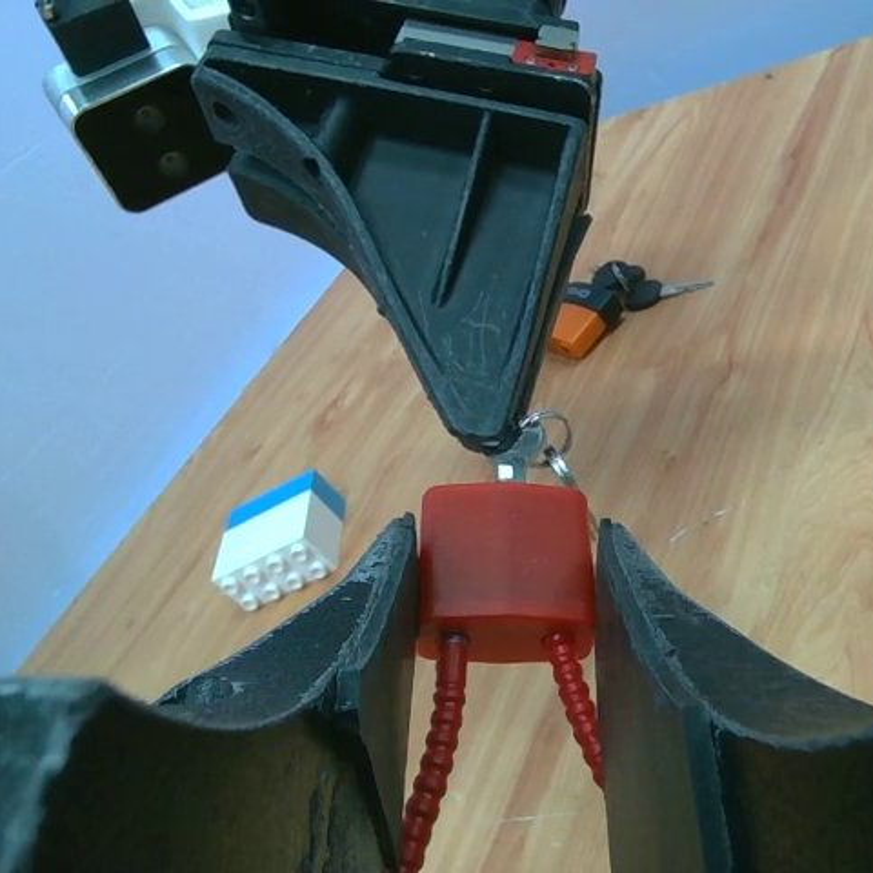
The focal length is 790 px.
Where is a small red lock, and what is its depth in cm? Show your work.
Location: (504, 528)
Edge pixels: (506, 482), (506, 662)
Span in the image = 662 - 482 = 180 px
Real span: about 3.4 cm
Distance from the camera = focal length * real span / span in the image = 790 * 3.4 / 180 = 14.9 cm
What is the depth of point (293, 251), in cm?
74.9
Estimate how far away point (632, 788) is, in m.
0.10
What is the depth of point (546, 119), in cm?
18.6
